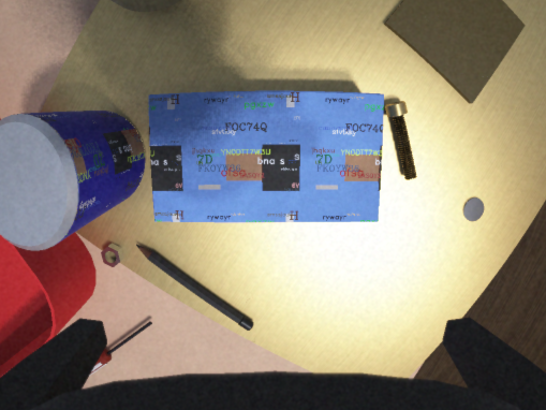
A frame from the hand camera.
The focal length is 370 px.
- Which is further into the scene, the can at x=56, y=173 or pixel x=436, y=18? Answer in JSON.
- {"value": "pixel x=436, y=18"}
- So which is further, the nut at x=108, y=258 or the tile at x=456, y=25? Answer in JSON.
- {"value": "nut"}
- Hey, which is nearer the camera, the box at x=266, y=156 or the coin at x=473, y=209? Answer in JSON.
- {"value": "box"}
- depth from camera for the pencil at x=196, y=289
(Unit: centimetres) Answer in JSON.
- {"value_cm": 28.4}
- Identify the one closer to the camera: pixel x=358, y=208 or pixel x=90, y=291. Answer in JSON.
- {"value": "pixel x=358, y=208"}
